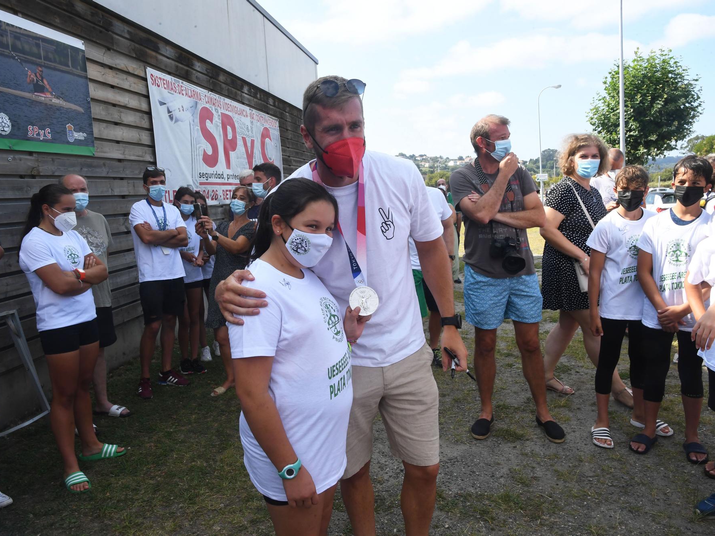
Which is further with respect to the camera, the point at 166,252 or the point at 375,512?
the point at 166,252

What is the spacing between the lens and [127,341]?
19.5ft

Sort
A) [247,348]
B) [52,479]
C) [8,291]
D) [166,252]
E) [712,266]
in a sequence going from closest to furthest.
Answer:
1. [247,348]
2. [712,266]
3. [52,479]
4. [8,291]
5. [166,252]

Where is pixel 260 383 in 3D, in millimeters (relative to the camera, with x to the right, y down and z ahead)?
(-313, 370, 1575)

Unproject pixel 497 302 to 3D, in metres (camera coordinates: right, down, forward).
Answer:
(1.03, 0.26, 3.66)

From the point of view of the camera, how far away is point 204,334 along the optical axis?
242 inches

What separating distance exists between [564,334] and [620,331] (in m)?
0.83

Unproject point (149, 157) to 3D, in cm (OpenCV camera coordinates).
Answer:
(-271, -144, 638)

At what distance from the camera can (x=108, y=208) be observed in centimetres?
564

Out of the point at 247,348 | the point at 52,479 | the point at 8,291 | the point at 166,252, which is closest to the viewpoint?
the point at 247,348

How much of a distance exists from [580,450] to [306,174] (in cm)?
280

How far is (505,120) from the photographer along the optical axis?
3.65 meters

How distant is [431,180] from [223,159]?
43599mm

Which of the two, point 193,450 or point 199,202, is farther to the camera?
point 199,202

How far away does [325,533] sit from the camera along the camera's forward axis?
1966 millimetres

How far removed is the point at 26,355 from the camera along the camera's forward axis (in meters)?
3.83

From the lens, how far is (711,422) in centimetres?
384

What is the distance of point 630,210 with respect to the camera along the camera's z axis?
369 cm

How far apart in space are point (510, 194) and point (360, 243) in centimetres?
203

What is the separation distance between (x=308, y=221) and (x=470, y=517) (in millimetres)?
2033

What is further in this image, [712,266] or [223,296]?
[712,266]

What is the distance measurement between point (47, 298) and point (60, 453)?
1.26 m

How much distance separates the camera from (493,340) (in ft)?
12.2
